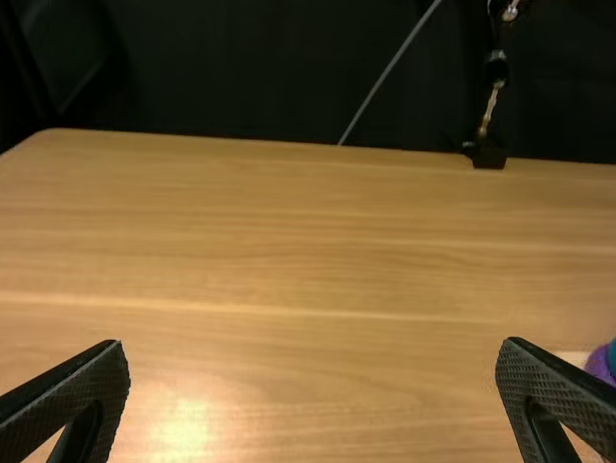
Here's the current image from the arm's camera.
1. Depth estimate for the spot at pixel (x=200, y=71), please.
~627 mm
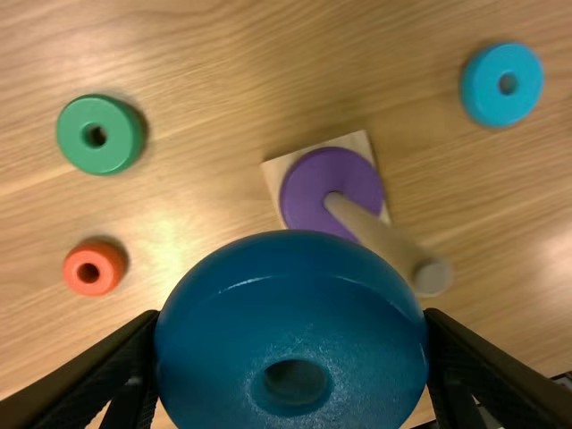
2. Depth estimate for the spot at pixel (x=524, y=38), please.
~280 mm
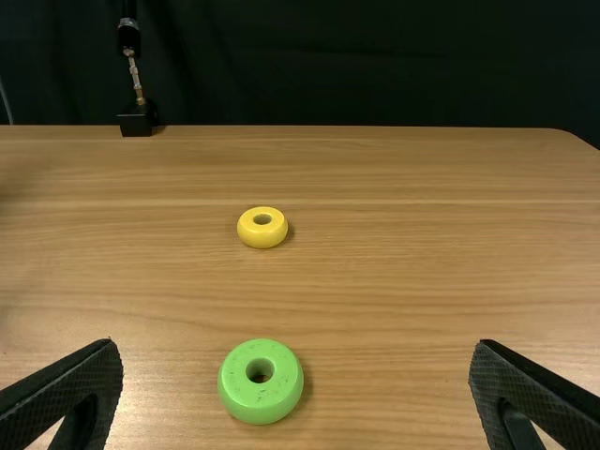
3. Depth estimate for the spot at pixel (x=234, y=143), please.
~540 mm
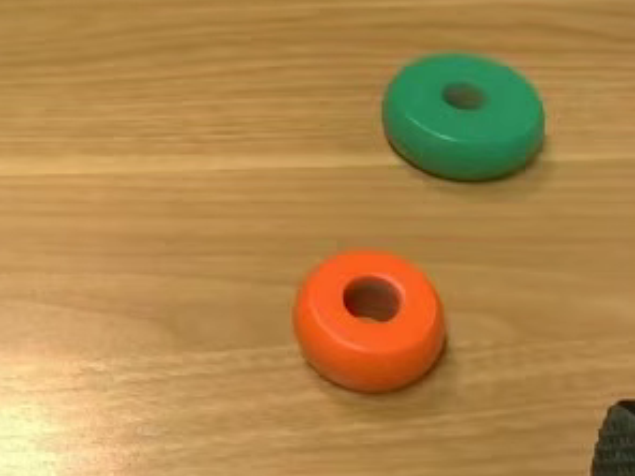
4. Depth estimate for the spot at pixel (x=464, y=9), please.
~392 mm
